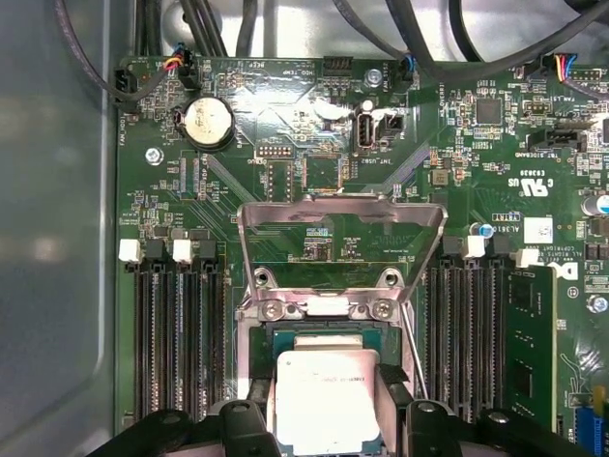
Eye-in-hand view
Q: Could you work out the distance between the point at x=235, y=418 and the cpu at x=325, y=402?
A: roughly 2 inches
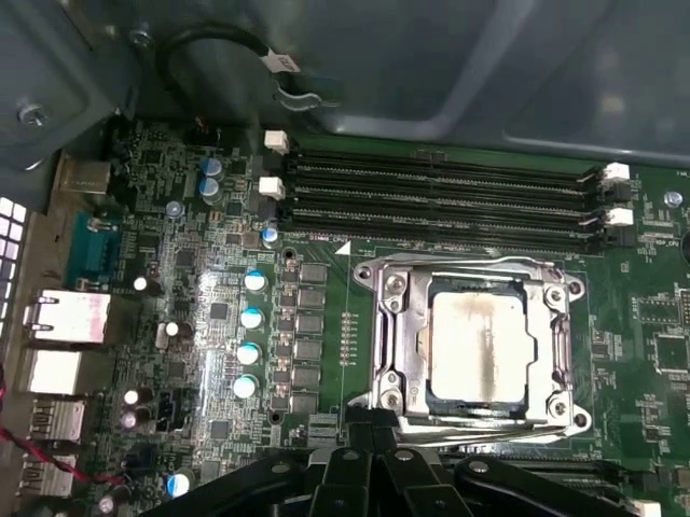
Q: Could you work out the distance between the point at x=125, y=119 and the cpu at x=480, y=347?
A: roughly 7 inches
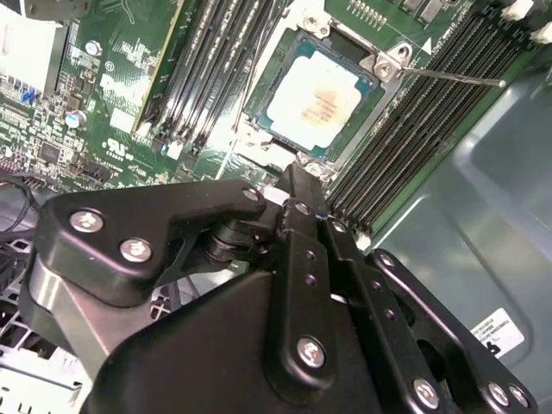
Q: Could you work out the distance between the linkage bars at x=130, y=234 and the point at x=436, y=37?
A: roughly 7 inches
